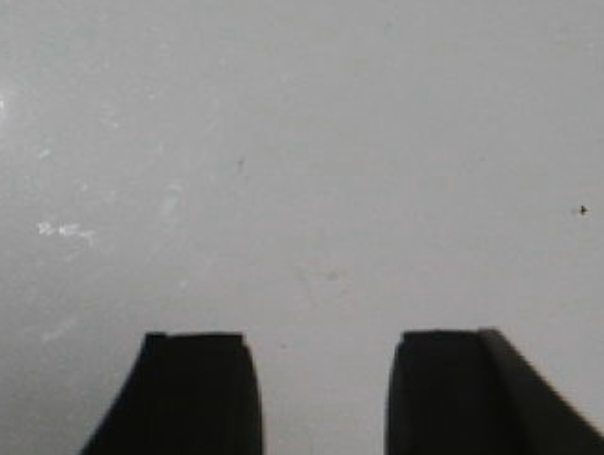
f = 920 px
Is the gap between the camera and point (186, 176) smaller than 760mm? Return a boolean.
true

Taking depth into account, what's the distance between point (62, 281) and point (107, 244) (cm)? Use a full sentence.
Point (62, 281) and point (107, 244) are 2.3cm apart.

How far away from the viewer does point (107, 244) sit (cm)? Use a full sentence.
From the lens, point (107, 244) is about 37.3cm away.

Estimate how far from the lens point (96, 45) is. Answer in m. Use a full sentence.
Along the camera's viewing axis, point (96, 45) is 0.412m out.

